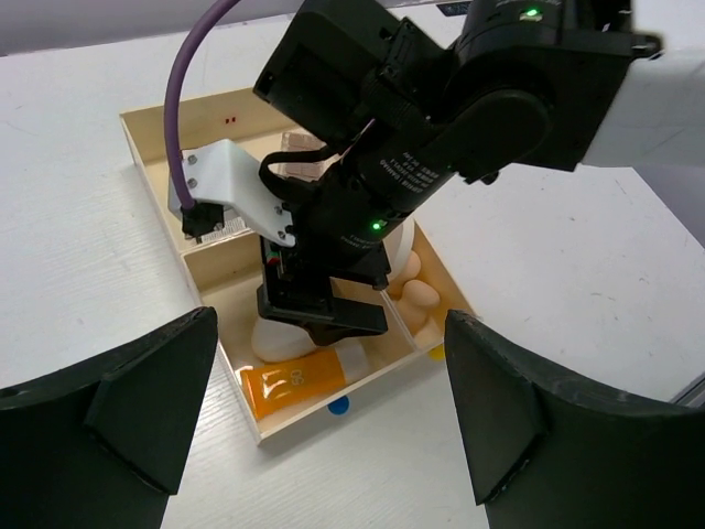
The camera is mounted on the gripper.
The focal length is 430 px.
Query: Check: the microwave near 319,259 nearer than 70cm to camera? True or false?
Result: I can't answer that: there isn't a microwave in the photo.
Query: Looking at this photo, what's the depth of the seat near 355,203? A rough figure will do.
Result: This photo doesn't show any seat.
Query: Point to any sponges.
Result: 420,298
